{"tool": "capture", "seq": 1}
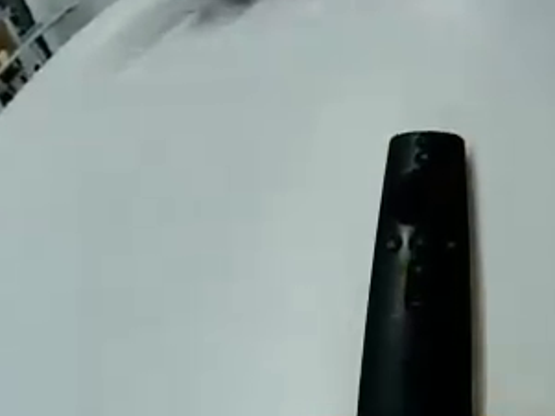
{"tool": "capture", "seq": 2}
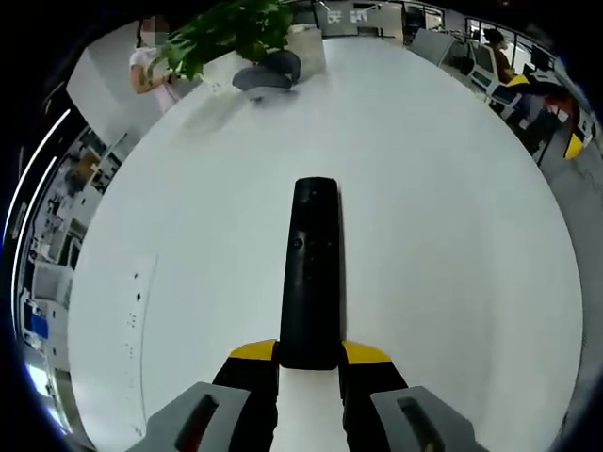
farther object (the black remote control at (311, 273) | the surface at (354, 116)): surface at (354, 116)
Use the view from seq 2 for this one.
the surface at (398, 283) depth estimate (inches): 5
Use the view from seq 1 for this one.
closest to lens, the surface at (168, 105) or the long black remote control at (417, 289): long black remote control at (417, 289)
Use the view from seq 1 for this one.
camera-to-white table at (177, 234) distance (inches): 9
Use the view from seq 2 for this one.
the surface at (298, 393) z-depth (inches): 5
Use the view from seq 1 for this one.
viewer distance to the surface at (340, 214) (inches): 7
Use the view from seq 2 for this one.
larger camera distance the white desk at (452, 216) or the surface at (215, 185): surface at (215, 185)
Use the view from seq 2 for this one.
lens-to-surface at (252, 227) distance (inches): 7
